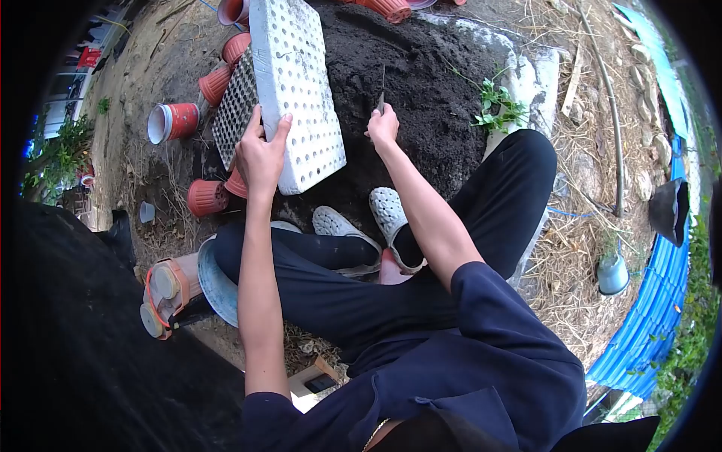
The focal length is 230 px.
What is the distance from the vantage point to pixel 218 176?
0.859 meters

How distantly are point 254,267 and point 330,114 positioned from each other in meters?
0.406

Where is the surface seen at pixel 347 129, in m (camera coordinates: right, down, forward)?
(-0.072, -0.278, 0.583)

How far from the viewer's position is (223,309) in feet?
2.001

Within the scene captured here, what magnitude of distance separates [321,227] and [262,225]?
1.539ft

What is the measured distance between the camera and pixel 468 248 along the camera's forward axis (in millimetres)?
350

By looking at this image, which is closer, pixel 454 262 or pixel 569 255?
pixel 454 262

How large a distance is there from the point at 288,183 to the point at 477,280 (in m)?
0.333

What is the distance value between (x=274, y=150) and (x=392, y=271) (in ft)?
1.542

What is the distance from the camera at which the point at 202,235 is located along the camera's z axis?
939 mm

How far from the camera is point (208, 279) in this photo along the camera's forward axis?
0.616 meters

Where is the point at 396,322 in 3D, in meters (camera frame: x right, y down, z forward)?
(0.045, 0.179, 0.434)

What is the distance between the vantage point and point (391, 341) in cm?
42.3

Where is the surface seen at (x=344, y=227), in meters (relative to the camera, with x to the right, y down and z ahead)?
(-0.096, -0.013, 0.761)

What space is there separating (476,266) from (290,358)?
100.5cm

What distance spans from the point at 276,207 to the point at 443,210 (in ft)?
2.285

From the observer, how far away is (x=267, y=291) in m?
0.329

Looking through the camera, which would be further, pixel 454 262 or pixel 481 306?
pixel 454 262

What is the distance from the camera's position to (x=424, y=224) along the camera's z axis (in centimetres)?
39.7

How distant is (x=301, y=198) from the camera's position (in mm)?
828

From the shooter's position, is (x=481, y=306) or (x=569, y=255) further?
(x=569, y=255)
